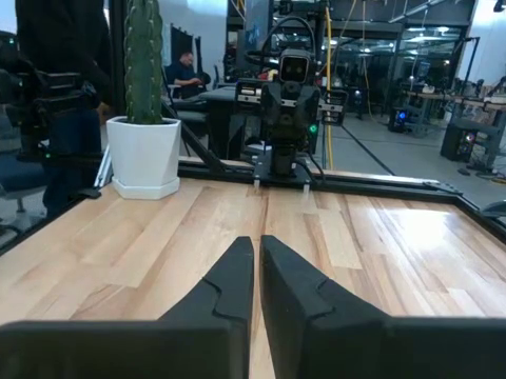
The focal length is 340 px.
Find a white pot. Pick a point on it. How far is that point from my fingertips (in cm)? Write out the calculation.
Where the fingertips would meet: at (258, 249), depth: about 10.9 cm
White pot: at (144, 143), depth: about 60.0 cm
Forward = object depth - fingertip depth = 60.0 - 10.9 = 49.1 cm
Right of the fingertips: about -15.1 cm
Down from the fingertips: about -10.3 cm
Straight-line distance = sqrt(forward^2 + right^2 + down^2) = sqrt(49.1^2 + (-15.1)^2 + (-10.3)^2) = 52.4 cm
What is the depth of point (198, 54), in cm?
573.7
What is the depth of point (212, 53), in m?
5.691
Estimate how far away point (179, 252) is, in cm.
47.2
